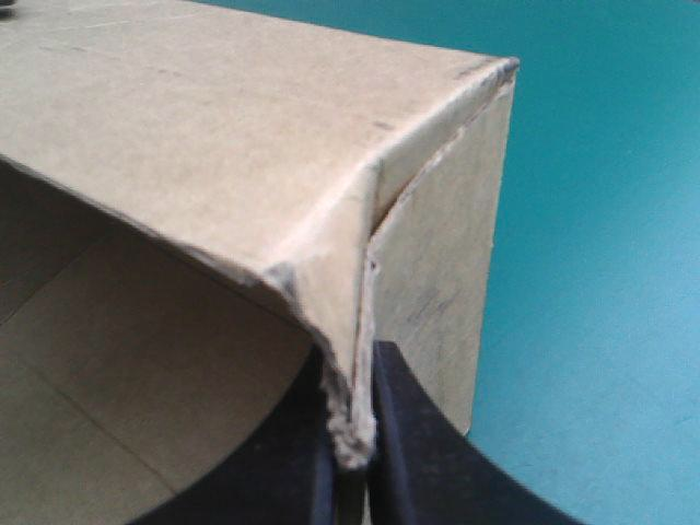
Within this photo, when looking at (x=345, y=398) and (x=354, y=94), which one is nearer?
(x=345, y=398)

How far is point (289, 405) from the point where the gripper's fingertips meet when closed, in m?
0.04

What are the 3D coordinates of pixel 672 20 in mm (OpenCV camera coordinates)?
(235, -158, 396)

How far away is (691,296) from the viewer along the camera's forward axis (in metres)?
0.27

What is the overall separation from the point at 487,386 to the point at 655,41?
0.29 metres

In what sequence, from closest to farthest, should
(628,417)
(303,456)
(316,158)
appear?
(303,456) → (316,158) → (628,417)

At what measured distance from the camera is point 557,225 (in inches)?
11.98

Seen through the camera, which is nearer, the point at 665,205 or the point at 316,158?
the point at 316,158

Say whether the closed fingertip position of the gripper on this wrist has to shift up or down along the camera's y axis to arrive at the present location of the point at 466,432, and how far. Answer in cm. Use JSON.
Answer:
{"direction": "down", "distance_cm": 5.3}

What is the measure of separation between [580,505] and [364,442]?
7.37 inches

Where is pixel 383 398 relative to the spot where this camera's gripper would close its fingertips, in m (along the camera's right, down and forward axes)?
(0.004, -0.005, -0.030)

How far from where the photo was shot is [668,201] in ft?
0.99

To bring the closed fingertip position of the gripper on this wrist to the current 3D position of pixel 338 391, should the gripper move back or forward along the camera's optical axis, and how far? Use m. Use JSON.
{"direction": "back", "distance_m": 0.037}

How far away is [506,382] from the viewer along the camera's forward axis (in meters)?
0.26

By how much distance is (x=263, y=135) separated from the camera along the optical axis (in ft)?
0.36

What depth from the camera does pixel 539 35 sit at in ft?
1.34

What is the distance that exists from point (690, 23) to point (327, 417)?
434mm

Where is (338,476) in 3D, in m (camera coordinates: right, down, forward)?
(-0.002, 0.035, 0.080)

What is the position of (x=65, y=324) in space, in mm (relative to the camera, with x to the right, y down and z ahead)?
(-134, 41, 257)

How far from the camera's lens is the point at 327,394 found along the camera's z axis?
0.09m

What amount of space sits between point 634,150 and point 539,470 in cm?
20.1

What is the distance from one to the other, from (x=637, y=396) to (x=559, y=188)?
0.412 feet

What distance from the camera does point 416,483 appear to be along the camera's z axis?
2.68 inches

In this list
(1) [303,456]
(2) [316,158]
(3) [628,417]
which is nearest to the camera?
(1) [303,456]

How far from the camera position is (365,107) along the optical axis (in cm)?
12.1

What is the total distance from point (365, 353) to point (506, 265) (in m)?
0.22

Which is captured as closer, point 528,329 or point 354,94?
point 354,94
